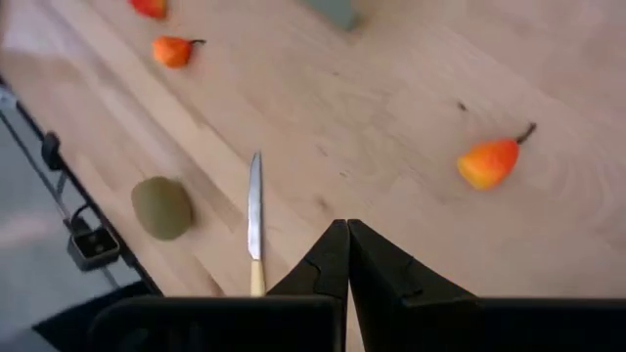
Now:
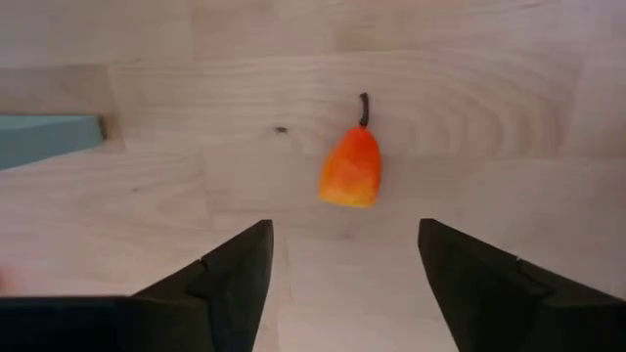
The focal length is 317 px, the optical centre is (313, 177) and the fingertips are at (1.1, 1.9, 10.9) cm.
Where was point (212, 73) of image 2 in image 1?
[451, 44]
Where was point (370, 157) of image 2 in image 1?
[510, 160]
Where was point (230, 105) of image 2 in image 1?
[443, 69]
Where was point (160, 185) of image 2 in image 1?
[355, 82]
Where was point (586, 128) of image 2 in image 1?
out of view
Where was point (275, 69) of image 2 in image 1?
[493, 70]
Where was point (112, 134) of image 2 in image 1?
[356, 31]
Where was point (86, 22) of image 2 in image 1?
out of view
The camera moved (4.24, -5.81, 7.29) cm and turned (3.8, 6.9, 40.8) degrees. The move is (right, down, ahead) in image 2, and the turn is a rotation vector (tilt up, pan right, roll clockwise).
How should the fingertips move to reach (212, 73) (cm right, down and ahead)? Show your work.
Match in image 1: (451, 44)
Lens distortion: small
With the camera's turn undone = (451, 44) rotated by (-3.8, -6.9, -40.8) degrees = (302, 28)
Parallax in x = 302 - 212 = 90 px
Pixels from centre = 302 - 313 = -11 px
Depth = (focal length * move right - pixels from centre * move ahead) / parallax = (317 * 4.24 - (-11) * 7.29) / 90 = (1344.08 - (-80.19)) / 90 = 1424.27 / 90 = 15.8 cm
Right of the camera = (x - centre x) * depth / focal length = (212 - 313) * 15.8 / 317 = -5.0 cm
Down from the camera = (y - centre y) * depth / focal length = (73 - 177) * 15.8 / 317 = -5.2 cm
Offset = (right, down, depth) - fingertips = (-5.0, -5.2, 15.8) - (1.1, 1.9, 10.9) = (-6.1, -7.1, 4.9) cm
Would the fingertips close on that exact spot? no
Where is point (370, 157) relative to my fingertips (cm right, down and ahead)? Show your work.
Match in image 1: (510, 160)
Lens distortion: small
With the camera's turn undone = (510, 160) rotated by (-3.8, -6.9, -40.8) degrees = (414, 76)
Parallax in y = 76 - 157 = -81 px
Pixels from centre = 76 - 177 = -101 px
Depth = (focal length * move down - pixels from centre * move ahead) / parallax = (317 * (-5.81) - (-101) * 7.29) / (-81) = (-1841.77 - (-736.29)) / (-81) = -1105.48 / (-81) = 13.6 cm
Right of the camera = (x - centre x) * depth / focal length = (370 - 313) * 13.6 / 317 = 2.4 cm
Down from the camera = (y - centre y) * depth / focal length = (157 - 177) * 13.6 / 317 = -0.9 cm
Offset = (right, down, depth) - fingertips = (2.4, -0.9, 13.6) - (1.1, 1.9, 10.9) = (1.3, -2.8, 2.7) cm
Would the fingertips close on that exact spot? no
